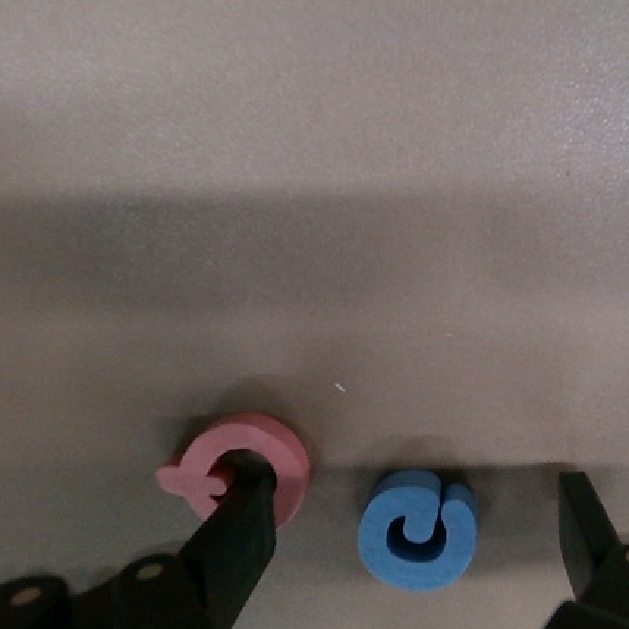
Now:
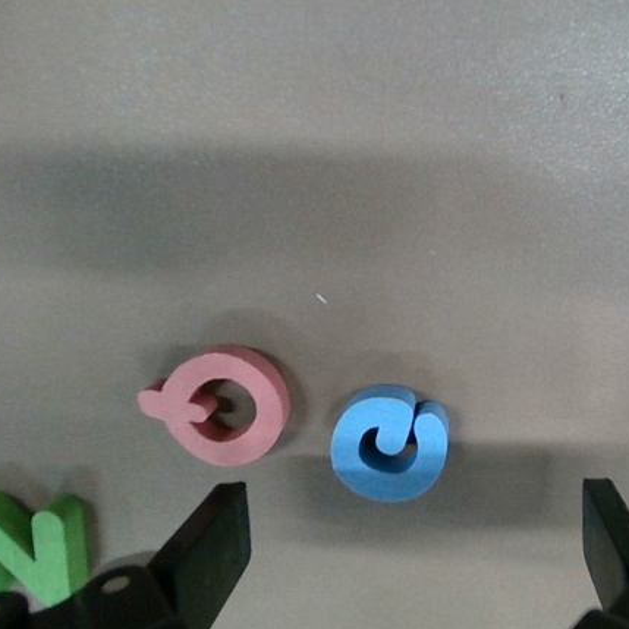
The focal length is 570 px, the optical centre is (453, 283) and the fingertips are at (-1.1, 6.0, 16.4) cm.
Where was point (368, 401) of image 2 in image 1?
[394, 489]
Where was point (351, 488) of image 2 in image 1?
[380, 579]
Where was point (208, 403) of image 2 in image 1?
[227, 476]
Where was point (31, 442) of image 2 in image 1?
[50, 525]
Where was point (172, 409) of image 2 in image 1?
[191, 484]
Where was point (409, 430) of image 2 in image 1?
[437, 518]
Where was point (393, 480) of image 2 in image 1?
[423, 569]
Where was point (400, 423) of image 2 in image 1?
[426, 511]
